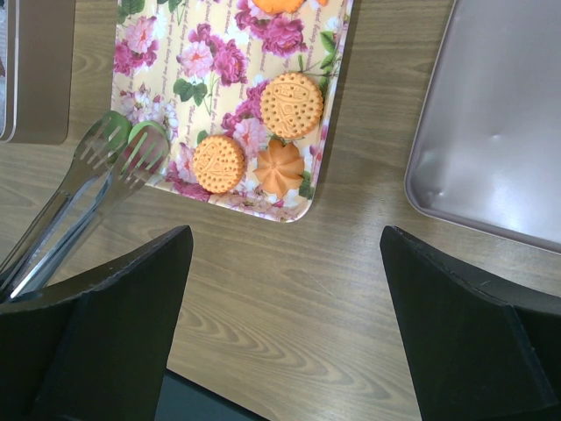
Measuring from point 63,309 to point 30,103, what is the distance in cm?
35.2

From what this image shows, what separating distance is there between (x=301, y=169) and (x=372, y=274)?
0.310 ft

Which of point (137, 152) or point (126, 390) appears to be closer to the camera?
point (126, 390)

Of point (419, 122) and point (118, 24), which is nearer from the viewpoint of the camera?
point (419, 122)

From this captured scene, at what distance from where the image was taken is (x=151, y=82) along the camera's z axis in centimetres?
31.2

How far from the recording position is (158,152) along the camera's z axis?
0.31m

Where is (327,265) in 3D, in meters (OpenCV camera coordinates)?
(0.033, 0.040, 0.267)

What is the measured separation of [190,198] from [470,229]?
0.745 feet

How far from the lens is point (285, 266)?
0.28 metres

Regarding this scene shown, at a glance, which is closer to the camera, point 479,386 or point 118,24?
point 479,386

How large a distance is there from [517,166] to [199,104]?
24.0 centimetres

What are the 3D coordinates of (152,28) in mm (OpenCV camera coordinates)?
(-118, -165, 303)

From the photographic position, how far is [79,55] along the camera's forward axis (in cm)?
35.1

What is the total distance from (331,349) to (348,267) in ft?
0.23

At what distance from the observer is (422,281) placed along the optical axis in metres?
0.11

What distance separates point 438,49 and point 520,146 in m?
0.08

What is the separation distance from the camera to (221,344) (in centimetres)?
31.8

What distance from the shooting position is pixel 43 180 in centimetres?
39.7

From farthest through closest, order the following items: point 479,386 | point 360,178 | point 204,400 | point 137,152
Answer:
point 204,400 → point 137,152 → point 360,178 → point 479,386

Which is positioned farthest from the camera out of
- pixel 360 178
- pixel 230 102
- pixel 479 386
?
pixel 230 102

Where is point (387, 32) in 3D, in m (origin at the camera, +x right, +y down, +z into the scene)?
(0.069, -0.122, 0.229)

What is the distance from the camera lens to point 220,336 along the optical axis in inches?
12.51

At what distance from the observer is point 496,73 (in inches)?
8.07
